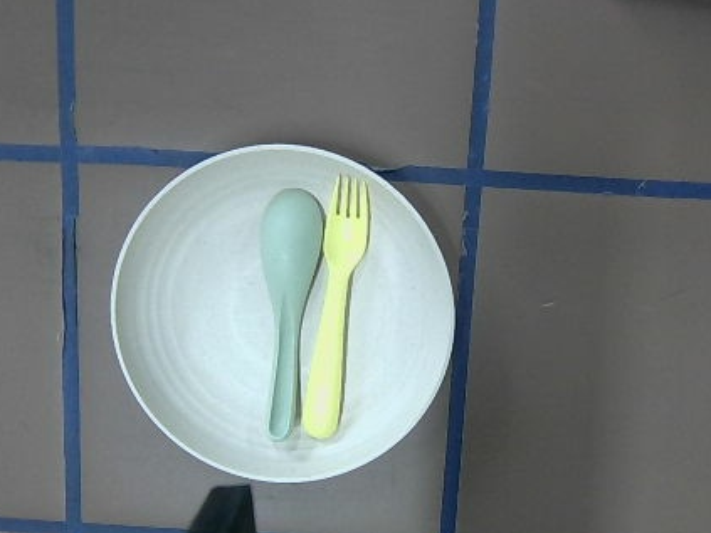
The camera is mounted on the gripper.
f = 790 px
Forward distance along the gripper's pointing direction, fingertips to the plate at (192, 311)? Answer: About 31.5 cm.
Forward distance along the gripper's pointing direction, fingertips to the grey-green spoon at (293, 222)? Answer: About 30.8 cm.
Forward distance along the gripper's pointing direction, fingertips to the fork at (348, 207)? Answer: About 30.8 cm.
Alignment to the fork at (348, 207), two components please: lateral and vertical. Answer: The offset is 6.7 cm to the left and 3.7 cm up.
Do we move right or left to line up with the grey-green spoon at (293, 222)? Answer: For the grey-green spoon at (293, 222), it's left.
